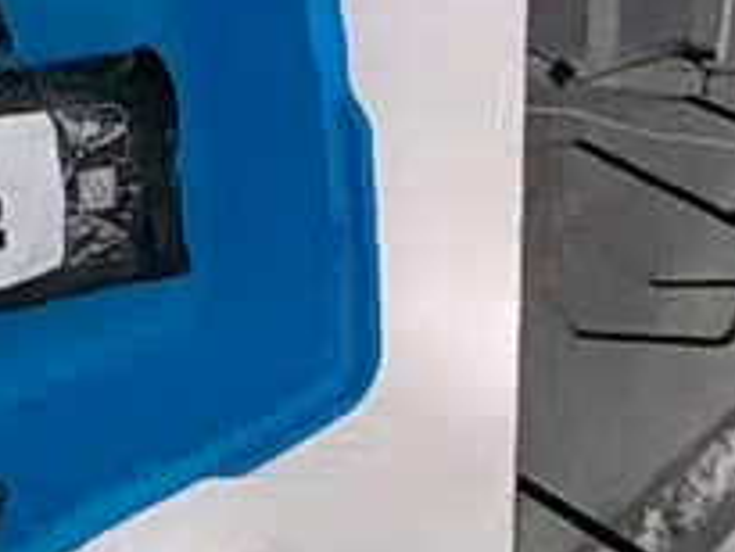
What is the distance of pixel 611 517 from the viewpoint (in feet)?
9.112

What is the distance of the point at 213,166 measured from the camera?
1.039 feet

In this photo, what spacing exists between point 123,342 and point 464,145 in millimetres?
218

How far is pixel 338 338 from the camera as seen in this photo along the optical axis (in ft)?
1.025

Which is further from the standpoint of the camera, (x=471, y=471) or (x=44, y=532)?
(x=471, y=471)

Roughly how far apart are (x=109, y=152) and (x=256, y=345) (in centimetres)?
11.0

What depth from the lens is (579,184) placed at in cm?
198.1

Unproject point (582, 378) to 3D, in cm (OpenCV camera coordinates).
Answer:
(61.6, 29.6, 231.7)

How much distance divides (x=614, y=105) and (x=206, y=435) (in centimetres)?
186.2

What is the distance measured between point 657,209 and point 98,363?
7.212ft

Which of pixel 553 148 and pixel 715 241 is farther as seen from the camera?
pixel 715 241

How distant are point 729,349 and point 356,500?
9.503 feet

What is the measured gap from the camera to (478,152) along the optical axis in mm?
446

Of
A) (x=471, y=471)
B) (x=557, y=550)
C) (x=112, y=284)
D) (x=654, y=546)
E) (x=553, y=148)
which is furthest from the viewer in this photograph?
(x=654, y=546)

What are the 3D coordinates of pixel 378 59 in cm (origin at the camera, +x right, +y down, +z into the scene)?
(0.4, -10.4, 37.2)

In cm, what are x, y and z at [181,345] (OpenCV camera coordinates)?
(-8.1, 3.0, 33.0)

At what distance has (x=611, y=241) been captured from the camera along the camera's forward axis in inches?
85.78

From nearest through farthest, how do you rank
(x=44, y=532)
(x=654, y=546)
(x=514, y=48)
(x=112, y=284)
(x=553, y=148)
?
(x=44, y=532), (x=112, y=284), (x=514, y=48), (x=553, y=148), (x=654, y=546)

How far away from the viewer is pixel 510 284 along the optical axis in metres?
0.509

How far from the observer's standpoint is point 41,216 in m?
0.245

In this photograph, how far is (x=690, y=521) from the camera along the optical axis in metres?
3.324

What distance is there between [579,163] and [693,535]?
218.9 centimetres

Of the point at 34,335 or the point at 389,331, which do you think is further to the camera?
the point at 389,331
